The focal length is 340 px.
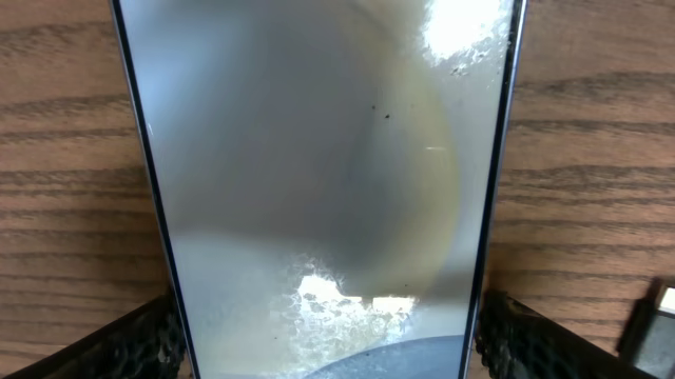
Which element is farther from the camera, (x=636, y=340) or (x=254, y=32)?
(x=636, y=340)

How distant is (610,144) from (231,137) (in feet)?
0.28

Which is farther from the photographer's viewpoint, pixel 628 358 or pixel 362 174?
pixel 628 358

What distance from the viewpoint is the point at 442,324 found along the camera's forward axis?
87mm

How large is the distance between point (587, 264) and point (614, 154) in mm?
30

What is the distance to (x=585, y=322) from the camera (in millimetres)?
96

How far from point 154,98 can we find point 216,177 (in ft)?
0.07

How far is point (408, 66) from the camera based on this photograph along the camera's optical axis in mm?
67

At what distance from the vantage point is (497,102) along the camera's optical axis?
0.07 m

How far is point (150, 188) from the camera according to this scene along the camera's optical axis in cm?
8.4

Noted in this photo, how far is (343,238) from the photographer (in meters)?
0.08

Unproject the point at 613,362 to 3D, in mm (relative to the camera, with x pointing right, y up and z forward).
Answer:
(49, -31, 60)

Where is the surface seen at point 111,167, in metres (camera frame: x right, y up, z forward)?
(-0.055, 0.005, 0.083)

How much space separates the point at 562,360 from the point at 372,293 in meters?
0.04

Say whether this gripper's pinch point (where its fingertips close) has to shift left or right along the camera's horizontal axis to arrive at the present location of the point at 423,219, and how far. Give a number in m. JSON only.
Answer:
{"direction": "right", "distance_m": 0.020}

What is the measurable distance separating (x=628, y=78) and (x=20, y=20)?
13.0 centimetres

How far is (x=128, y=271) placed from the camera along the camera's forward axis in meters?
0.09

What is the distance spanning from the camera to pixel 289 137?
7.2 cm

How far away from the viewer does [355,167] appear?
74 millimetres

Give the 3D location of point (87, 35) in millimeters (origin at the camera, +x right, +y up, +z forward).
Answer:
(-54, 33, 72)

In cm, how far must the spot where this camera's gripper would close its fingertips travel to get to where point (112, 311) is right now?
6.5

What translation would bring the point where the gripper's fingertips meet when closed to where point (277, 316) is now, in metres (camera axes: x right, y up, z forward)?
(-0.014, 0.002, -0.008)

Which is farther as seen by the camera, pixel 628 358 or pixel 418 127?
pixel 628 358

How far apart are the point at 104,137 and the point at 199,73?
0.03 meters
